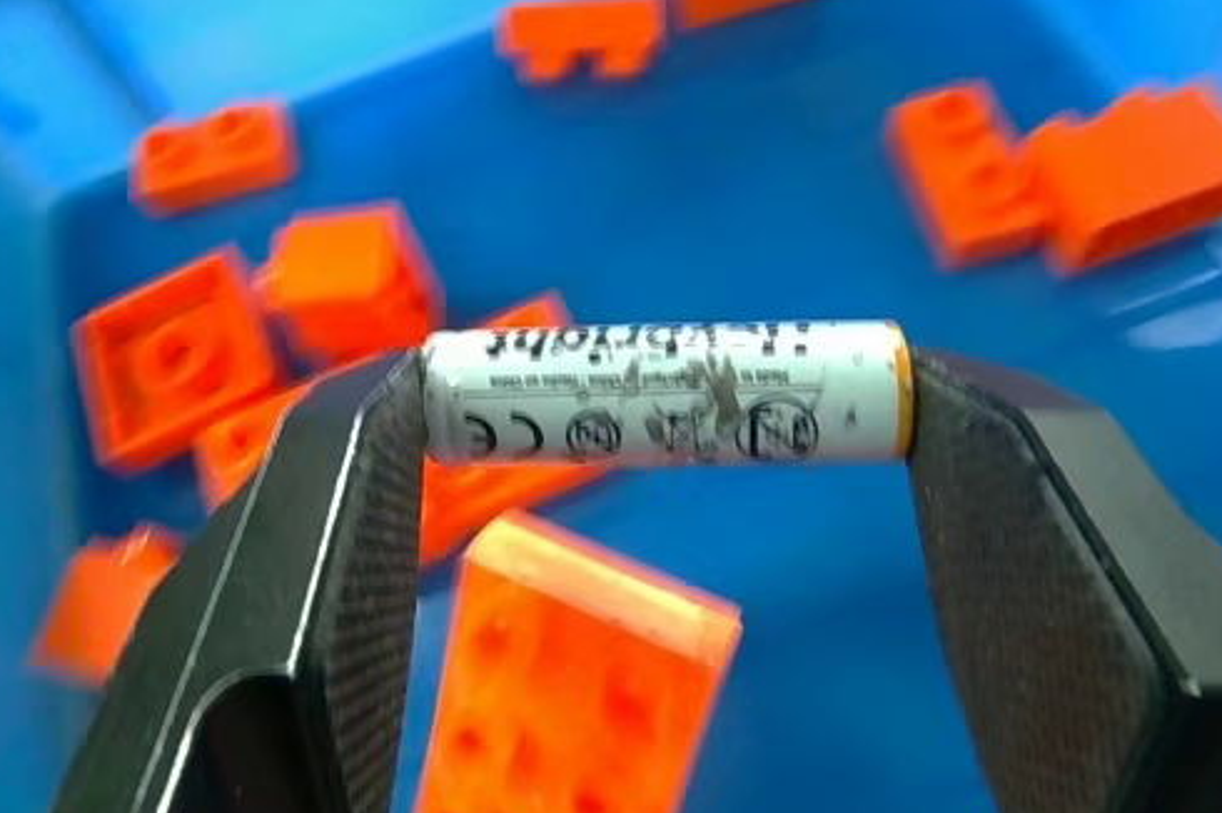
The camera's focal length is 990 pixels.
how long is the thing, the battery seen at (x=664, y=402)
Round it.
about 5 centimeters
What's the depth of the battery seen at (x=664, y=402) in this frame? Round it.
about 10 centimeters
